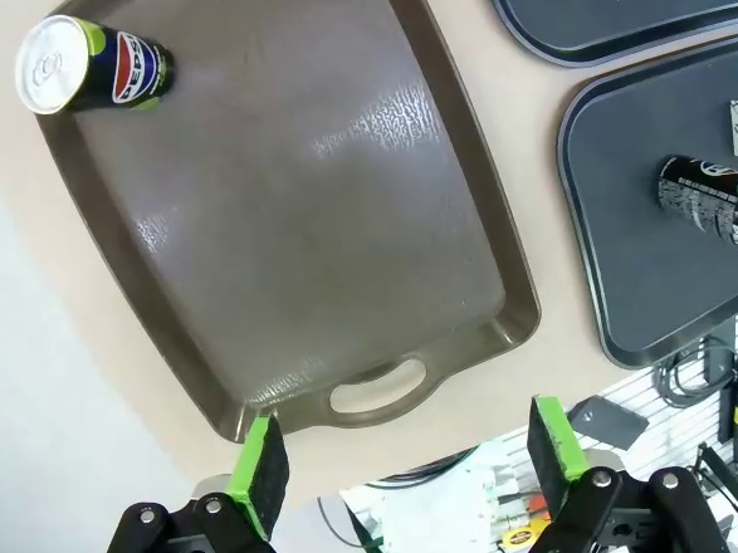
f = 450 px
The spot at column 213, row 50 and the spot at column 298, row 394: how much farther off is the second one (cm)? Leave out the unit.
10.2

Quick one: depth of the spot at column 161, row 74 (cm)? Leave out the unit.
25.6

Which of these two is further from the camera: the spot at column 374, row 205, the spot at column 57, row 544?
spot at column 57, row 544

